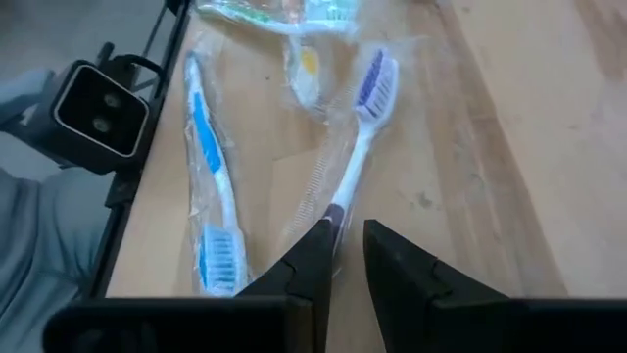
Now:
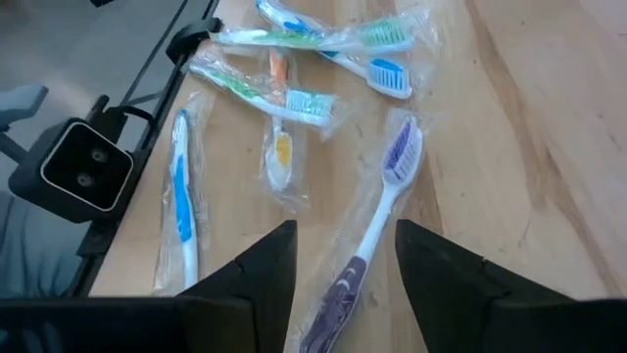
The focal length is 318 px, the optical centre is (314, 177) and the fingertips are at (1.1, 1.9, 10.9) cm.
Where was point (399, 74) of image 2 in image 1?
out of view
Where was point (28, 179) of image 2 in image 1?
[44, 125]
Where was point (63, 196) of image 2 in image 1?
[81, 140]
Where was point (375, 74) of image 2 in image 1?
out of view
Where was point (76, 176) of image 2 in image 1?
[92, 120]
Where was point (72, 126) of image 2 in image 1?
[79, 68]
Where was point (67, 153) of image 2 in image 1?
[78, 97]
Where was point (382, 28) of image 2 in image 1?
out of view
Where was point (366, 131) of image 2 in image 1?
[394, 35]
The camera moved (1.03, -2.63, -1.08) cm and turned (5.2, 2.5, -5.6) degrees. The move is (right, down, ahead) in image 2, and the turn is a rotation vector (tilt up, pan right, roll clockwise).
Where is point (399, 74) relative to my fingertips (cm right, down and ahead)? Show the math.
In image 1: out of view, so can't triangulate
Depth ≈ 16.7 cm
Right of the camera = (x − centre x) × depth / focal length = (399 − 314) × 16.7 / 318 = 4.5 cm
Down from the camera = (y − centre y) × depth / focal length = (74 − 177) × 16.7 / 318 = -5.4 cm
Offset = (right, down, depth) − fingertips = (4.5, -5.4, 16.7) − (1.1, 1.9, 10.9) = (3.4, -7.3, 5.8) cm
If I closed now, would that point be between the fingertips? no
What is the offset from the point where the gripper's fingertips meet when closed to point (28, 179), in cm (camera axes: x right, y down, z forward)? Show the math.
In image 1: (44, 125)
Lens distortion: small
Without the rotation = (44, 125) rotated by (-5.2, -2.5, 5.6) degrees = (29, 126)
Parallax in y = 126 − 179 = -53 px
Pixels from centre = 126 − 177 = -51 px
Depth = (focal length × move down − pixels from centre × move ahead) / parallax = (318 × (-2.63) − (-51) × (-1.08)) / (-53) = (-836.34 − 55.08) / (-53) = -891.42 / (-53) = 16.8 cm
Right of the camera ≈ -15.3 cm
Down from the camera ≈ 0.1 cm
Offset = (right, down, depth) − fingertips = (-15.3, 0.1, 16.8) − (1.1, 1.9, 10.9) = (-16.4, -1.8, 5.9) cm
If I closed now, would that point be between the fingertips? no
